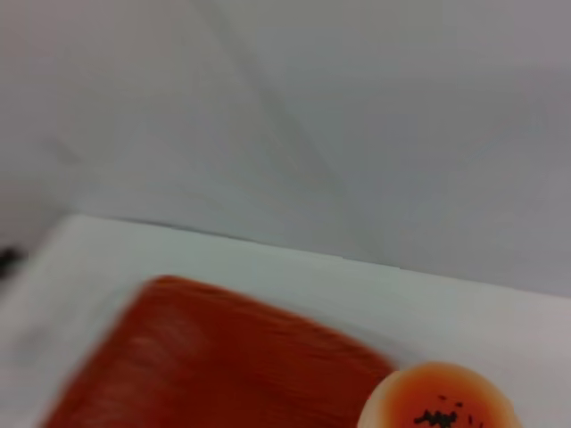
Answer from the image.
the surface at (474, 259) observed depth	39.2 centimeters
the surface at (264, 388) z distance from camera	45.9 centimeters
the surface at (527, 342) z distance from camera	39.6 centimeters
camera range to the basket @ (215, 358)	49.6 centimeters
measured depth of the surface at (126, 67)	35.0 centimeters
